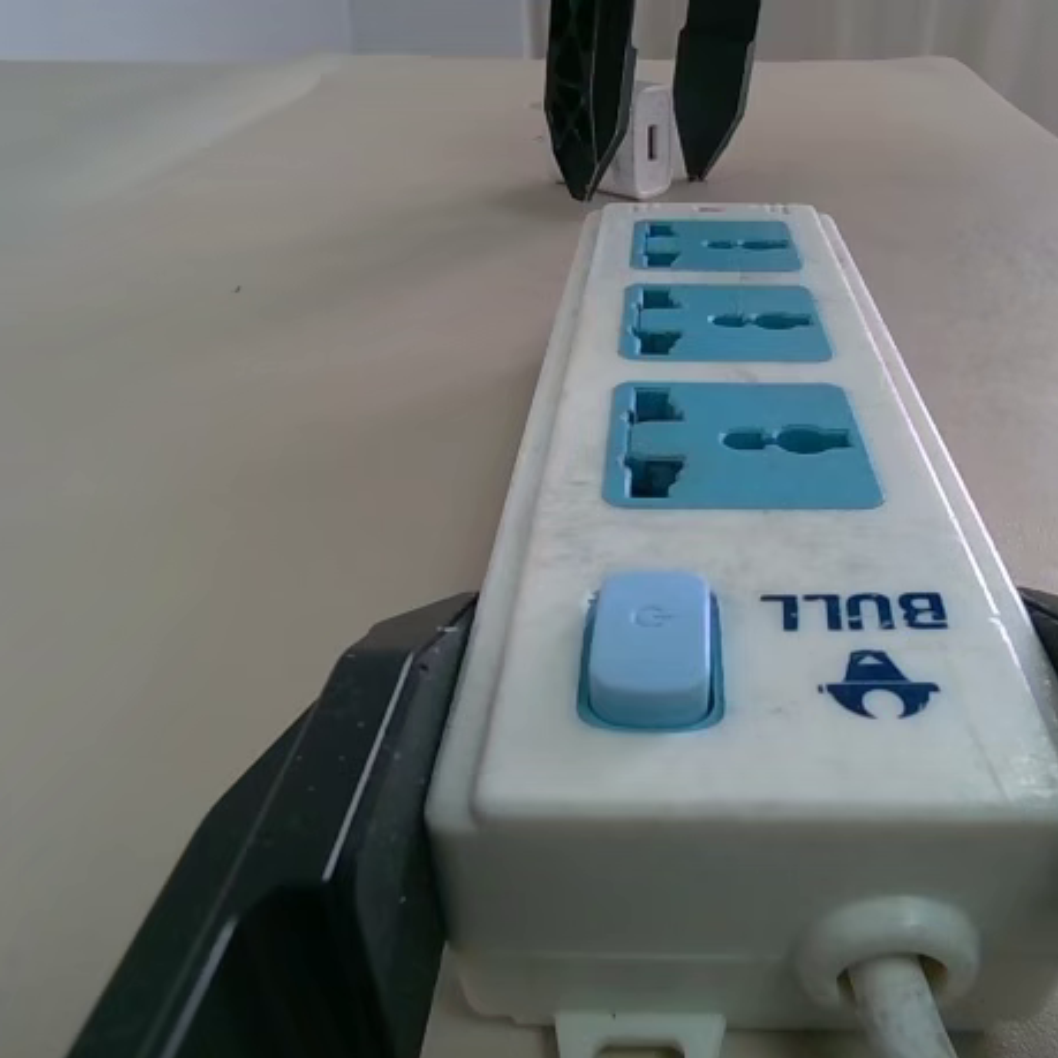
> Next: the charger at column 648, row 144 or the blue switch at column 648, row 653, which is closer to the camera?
blue switch
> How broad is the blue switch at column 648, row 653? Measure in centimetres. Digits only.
1.2
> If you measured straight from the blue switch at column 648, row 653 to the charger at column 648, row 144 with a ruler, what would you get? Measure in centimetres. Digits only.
28.1
